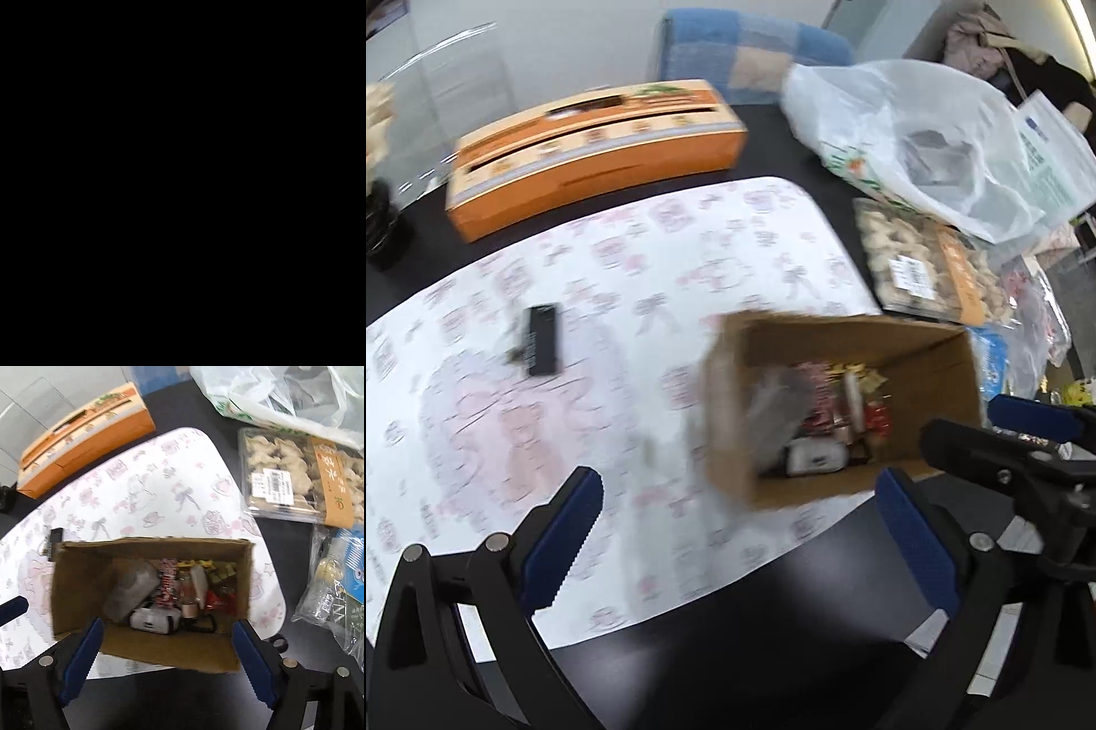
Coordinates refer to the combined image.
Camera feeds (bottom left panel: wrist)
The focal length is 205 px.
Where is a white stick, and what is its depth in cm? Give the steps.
Position in the image: (197, 580)
Opposite edges: (195, 565), (204, 605)
Size in pixels = sqrt((204 - 195)^2 + (605 - 565)^2) = 41 px
Actual size ≈ 5.6 cm
Distance = focal length * actual size / size in pixels = 205 * 5.6 / 41 = 28.0 cm
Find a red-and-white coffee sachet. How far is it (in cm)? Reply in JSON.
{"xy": [168, 585], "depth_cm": 27.9}
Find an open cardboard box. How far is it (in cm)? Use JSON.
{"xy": [79, 588], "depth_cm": 24.0}
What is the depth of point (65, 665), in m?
0.07
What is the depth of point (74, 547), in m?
0.22
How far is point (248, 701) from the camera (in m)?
0.24
